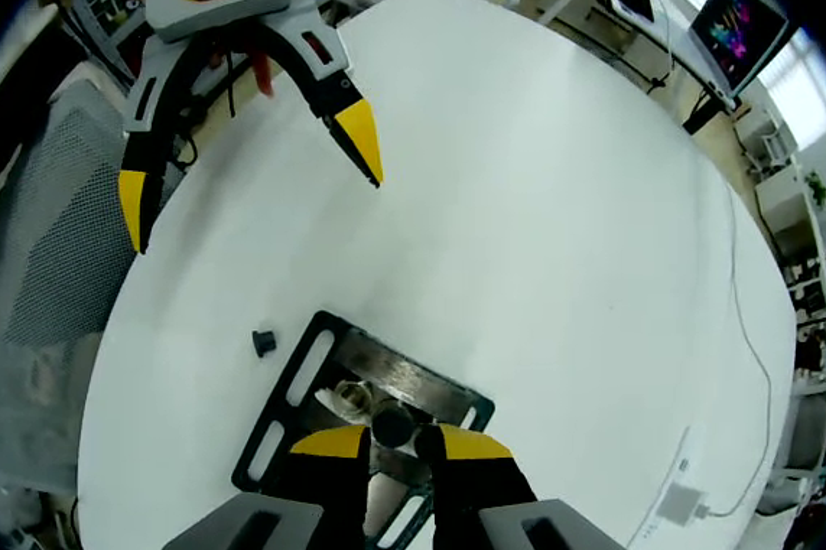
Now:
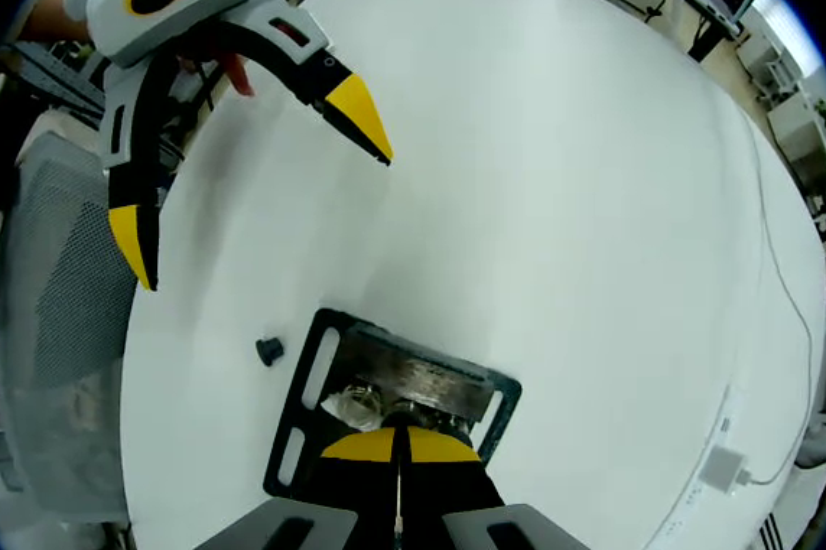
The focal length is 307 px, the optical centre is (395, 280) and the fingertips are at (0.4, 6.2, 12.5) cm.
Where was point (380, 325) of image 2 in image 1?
[371, 332]
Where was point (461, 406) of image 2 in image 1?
[444, 411]
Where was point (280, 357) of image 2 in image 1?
[272, 350]
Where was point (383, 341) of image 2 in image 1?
[380, 344]
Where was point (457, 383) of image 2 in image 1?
[442, 389]
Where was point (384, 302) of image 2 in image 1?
[374, 313]
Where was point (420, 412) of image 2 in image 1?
[408, 411]
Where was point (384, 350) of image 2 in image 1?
[381, 351]
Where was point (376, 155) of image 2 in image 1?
[368, 176]
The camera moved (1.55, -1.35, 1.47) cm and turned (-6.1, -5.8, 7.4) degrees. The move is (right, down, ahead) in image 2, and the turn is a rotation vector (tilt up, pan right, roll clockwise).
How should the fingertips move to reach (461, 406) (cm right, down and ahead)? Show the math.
Match in image 1: (444, 411)
Lens distortion: small
Without the rotation = (444, 411) rotated by (6.1, 5.8, -7.4) degrees = (488, 367)
Disparity in y = 367 - 406 = -39 px
Pixels from centre = 367 - 280 = 87 px
Depth = (focal length * move down - pixels from centre * move ahead) / disparity = (307 * (-1.35) - 87 * 1.47) / (-39) = (-414.45 - 127.89) / (-39) = -542.34 / (-39) = 13.9 cm
Right of the camera ≈ 3.2 cm
Down from the camera ≈ 6.1 cm
From the fingertips = (right, down, depth) - fingertips = (3.2, 6.1, 13.9) - (0.4, 6.2, 12.5) = (2.8, -0.1, 1.4) cm
Would the fingertips close on that exact spot? maybe
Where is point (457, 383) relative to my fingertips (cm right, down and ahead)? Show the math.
Match in image 1: (442, 389)
Lens distortion: small
Without the rotation = (442, 389) rotated by (6.1, 5.8, -7.4) degrees = (484, 347)
Disparity in y = 347 - 383 = -36 px
Pixels from centre = 347 - 280 = 67 px
Depth = (focal length * move down - pixels from centre * move ahead) / disparity = (307 * (-1.35) - 67 * 1.47) / (-36) = (-414.45 - 98.49) / (-36) = -512.94 / (-36) = 14.2 cm
Right of the camera ≈ 3.0 cm
Down from the camera ≈ 5.0 cm
From the fingertips = (right, down, depth) - fingertips = (3.0, 5.0, 14.2) - (0.4, 6.2, 12.5) = (2.6, -1.2, 1.7) cm
Would the fingertips close on that exact spot? no
